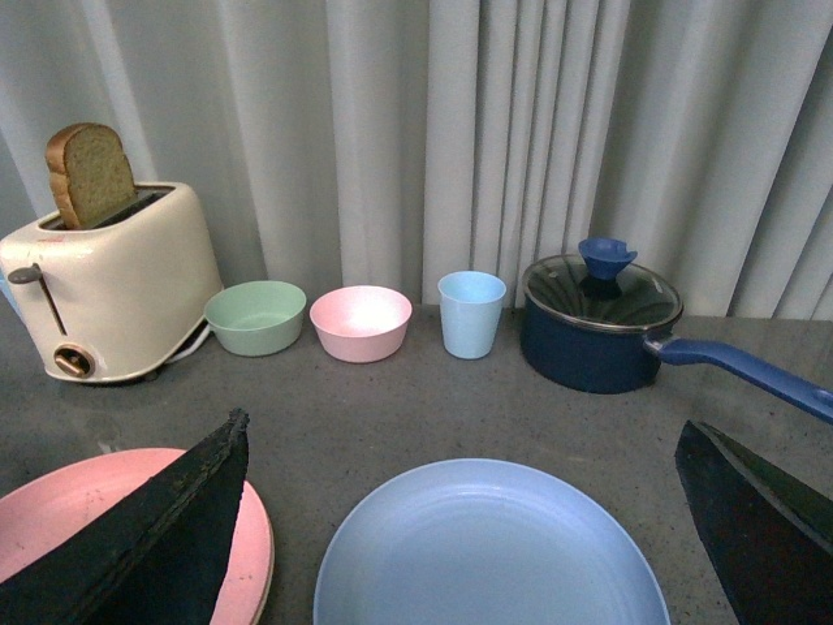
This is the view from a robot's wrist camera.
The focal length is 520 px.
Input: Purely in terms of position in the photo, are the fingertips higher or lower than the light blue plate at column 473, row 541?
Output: Higher.
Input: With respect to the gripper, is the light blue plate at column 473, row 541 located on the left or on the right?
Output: Right.
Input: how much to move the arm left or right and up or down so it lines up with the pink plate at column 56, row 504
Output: 281mm to the left / 246mm down.
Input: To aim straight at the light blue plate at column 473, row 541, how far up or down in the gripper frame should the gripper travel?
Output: 265mm down.
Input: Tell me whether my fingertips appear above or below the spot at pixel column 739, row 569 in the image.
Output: Above.
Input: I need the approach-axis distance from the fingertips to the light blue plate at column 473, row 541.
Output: Approximately 174mm.
